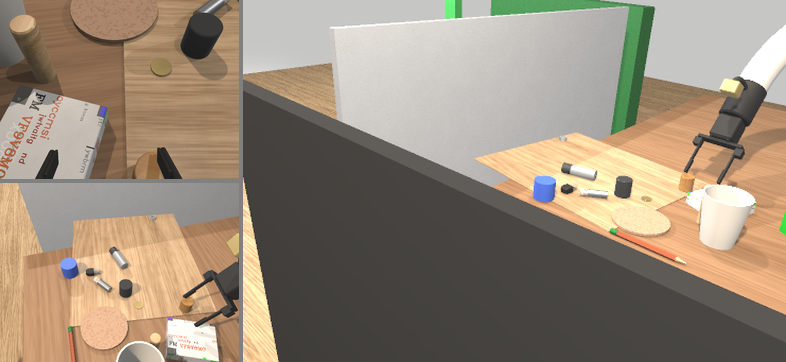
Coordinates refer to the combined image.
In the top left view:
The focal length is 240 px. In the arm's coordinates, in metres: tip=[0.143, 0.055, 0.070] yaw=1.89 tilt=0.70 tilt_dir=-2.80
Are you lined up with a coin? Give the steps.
Coin: pixel (160, 67)
Spot straight below the gripper: (109, 168)
Gap right in the picture: about 0.051 m
Gap up in the picture: about 0.091 m
Picture right, in the arm's axes = (cos(yaw), sin(yaw)) = (cos(1.89), sin(1.89)) = (-0.314, 0.949)
Picture up, in the arm's axes = (-sin(yaw), cos(yaw)) = (-0.949, -0.314)
Move = gap right * picture right + gap up * picture up = 0.051 * (-0.314, 0.949) + 0.091 * (-0.949, -0.314) = (-0.102, 0.020) m
Target = tip + move = (0.143, 0.055) + (-0.102, 0.020) = (0.041, 0.075) m
Length of the move = sqrt((-0.102)^2 + 0.020^2) = 0.104 m
Lined up (within 0.02 m)? 0.104 >= 0.02, so no
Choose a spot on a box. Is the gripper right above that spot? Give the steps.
Box: pixel (42, 132)
Spot straight below the gripper: (109, 168)
Gap right in the picture: about -0.048 m
Gap up in the picture: about 0.021 m
Picture right, in the arm's axes = (cos(yaw), sin(yaw)) = (cos(1.89), sin(1.89)) = (-0.314, 0.949)
Picture up, in the arm's axes = (-sin(yaw), cos(yaw)) = (-0.949, -0.314)
Move = gap right * picture right + gap up * picture up = -0.048 * (-0.314, 0.949) + 0.021 * (-0.949, -0.314) = (-0.005, -0.052) m
Target = tip + move = (0.143, 0.055) + (-0.005, -0.052) = (0.138, 0.003) m
Length of the move = sqrt((-0.005)^2 + (-0.052)^2) = 0.052 m
Lined up (within 0.02 m)? 0.052 >= 0.02, so no
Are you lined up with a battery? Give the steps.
Battery: pixel (215, 3)
Spot straight below the gripper: (109, 168)
Gap right in the picture: about 0.117 m
Gap up in the picture: about 0.163 m
Picture right, in the arm's axes = (cos(yaw), sin(yaw)) = (cos(1.89), sin(1.89)) = (-0.314, 0.949)
Picture up, in the arm's axes = (-sin(yaw), cos(yaw)) = (-0.949, -0.314)
Move = gap right * picture right + gap up * picture up = 0.117 * (-0.314, 0.949) + 0.163 * (-0.949, -0.314) = (-0.191, 0.060) m
Target = tip + move = (0.143, 0.055) + (-0.191, 0.060) = (-0.048, 0.115) m
Length of the move = sqrt((-0.191)^2 + 0.060^2) = 0.200 m
Lined up (within 0.02 m)? 0.200 >= 0.02, so no
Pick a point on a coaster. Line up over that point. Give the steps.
Coaster: pixel (114, 12)
Spot straight below the gripper: (109, 168)
Gap right in the picture: about 0.008 m
Gap up in the picture: about 0.164 m
Picture right, in the arm's axes = (cos(yaw), sin(yaw)) = (cos(1.89), sin(1.89)) = (-0.314, 0.949)
Picture up, in the arm's axes = (-sin(yaw), cos(yaw)) = (-0.949, -0.314)
Move = gap right * picture right + gap up * picture up = 0.008 * (-0.314, 0.949) + 0.164 * (-0.949, -0.314) = (-0.158, -0.044) m
Target = tip + move = (0.143, 0.055) + (-0.158, -0.044) = (-0.015, 0.011) m
Length of the move = sqrt((-0.158)^2 + (-0.044)^2) = 0.164 m
Already lined up (within 0.02 m)? 0.164 >= 0.02, so no
